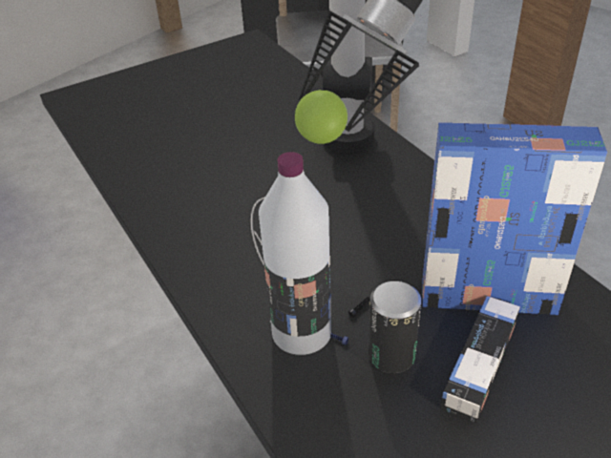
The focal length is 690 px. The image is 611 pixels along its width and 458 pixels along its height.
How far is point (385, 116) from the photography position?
2.928 meters

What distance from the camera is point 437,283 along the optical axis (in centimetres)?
100.6

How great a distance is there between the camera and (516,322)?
1.005 m

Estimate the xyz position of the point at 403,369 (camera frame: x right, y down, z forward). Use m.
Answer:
(0.135, 0.194, 0.947)

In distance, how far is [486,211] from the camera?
907 millimetres

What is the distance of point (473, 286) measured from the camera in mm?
1002

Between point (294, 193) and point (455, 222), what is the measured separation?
24.3cm

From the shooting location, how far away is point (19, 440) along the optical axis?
1.814 m

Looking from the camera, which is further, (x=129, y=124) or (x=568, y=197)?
(x=129, y=124)

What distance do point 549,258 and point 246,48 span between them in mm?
1028

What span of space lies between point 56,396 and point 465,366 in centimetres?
138.1

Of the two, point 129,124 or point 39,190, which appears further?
point 39,190

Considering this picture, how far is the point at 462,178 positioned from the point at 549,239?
0.517 feet

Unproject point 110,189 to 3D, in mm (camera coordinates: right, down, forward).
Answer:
(-369, -75, 1297)

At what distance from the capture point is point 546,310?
101.7 cm

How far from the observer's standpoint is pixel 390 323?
88.2cm

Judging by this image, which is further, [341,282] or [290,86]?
[290,86]
